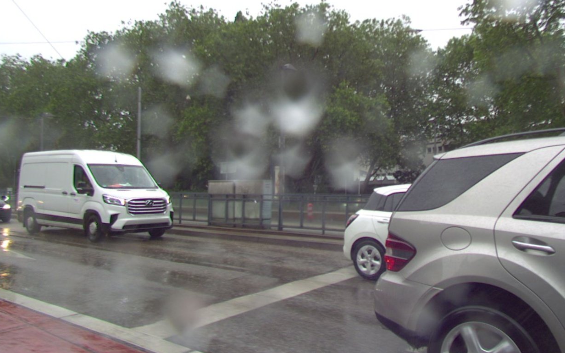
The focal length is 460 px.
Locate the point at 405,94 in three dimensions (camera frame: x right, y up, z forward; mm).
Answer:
(15296, 9957, 55887)

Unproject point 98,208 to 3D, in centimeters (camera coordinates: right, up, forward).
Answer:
(-459, -79, 1189)

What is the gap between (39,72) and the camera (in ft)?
239

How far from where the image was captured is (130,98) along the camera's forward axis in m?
53.9

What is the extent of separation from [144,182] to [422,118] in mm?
44363

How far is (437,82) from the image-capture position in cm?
5357

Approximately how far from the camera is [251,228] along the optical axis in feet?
42.0

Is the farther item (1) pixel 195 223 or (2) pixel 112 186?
(1) pixel 195 223

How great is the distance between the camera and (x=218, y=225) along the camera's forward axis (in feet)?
44.9

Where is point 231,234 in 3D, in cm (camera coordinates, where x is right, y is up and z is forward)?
(-136, -154, 1253)

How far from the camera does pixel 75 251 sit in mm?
12729

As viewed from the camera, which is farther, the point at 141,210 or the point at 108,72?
the point at 108,72

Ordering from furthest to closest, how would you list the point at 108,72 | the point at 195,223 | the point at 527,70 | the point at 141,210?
the point at 108,72 > the point at 527,70 > the point at 195,223 > the point at 141,210

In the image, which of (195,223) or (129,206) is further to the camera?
(195,223)

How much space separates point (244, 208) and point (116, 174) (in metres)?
4.25

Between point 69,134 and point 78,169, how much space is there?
57274 mm

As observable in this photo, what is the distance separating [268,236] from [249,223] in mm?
1625

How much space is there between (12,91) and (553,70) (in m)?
66.5

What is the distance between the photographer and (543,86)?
32.1m

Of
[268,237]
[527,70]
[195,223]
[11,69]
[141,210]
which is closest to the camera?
[268,237]

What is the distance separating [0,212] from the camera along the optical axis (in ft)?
63.0

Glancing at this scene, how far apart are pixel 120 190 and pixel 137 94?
4319 cm

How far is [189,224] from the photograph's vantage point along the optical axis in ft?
47.5
